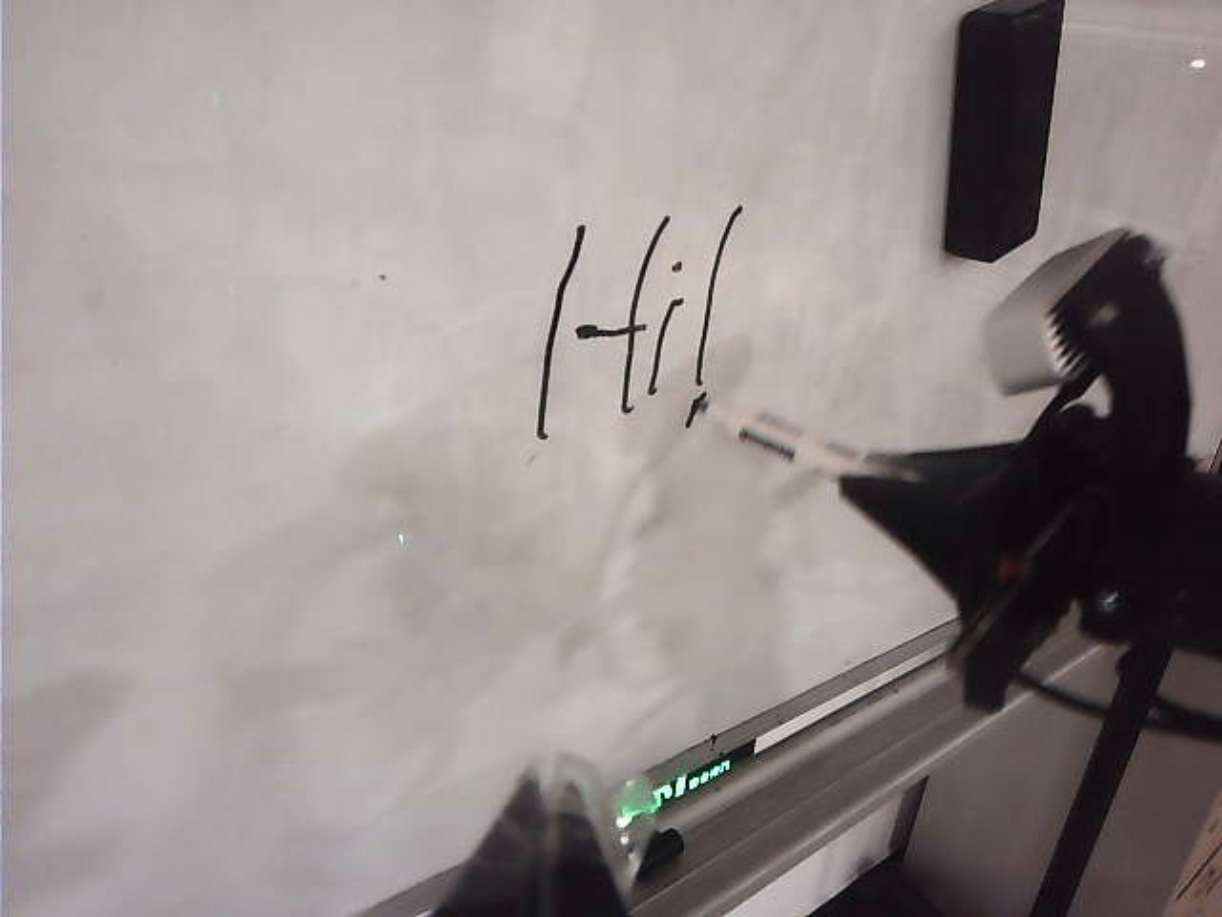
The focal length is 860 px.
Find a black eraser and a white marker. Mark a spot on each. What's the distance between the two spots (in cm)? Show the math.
Black eraser: at (1003, 125), depth: about 41.9 cm
White marker: at (793, 446), depth: about 37.1 cm
Gap in the image plane: about 19.0 cm
Depth gap = 41.9 - 37.1 = 4.8 cm
Distance = sqrt(gap in the image plane^2 + depth gap^2) = sqrt(19.0^2 + 4.8^2) = 19.6 cm
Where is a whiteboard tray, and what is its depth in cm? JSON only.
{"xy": [860, 755], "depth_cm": 59.6}
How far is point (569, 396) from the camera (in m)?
0.351
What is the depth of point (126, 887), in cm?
31.2
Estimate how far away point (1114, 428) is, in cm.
26.6
